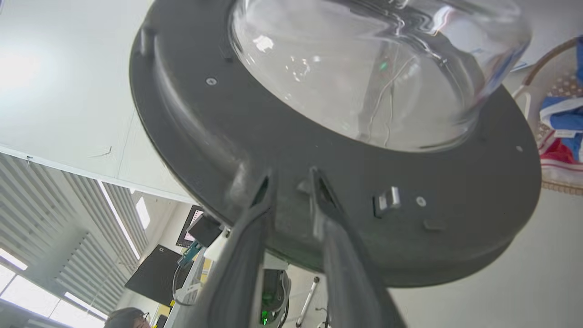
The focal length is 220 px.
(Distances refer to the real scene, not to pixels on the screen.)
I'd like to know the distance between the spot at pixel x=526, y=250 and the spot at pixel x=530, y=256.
Approximately 1.2 centimetres
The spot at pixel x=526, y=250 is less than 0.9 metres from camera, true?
Yes
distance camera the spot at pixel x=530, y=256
Approximately 41.6 centimetres
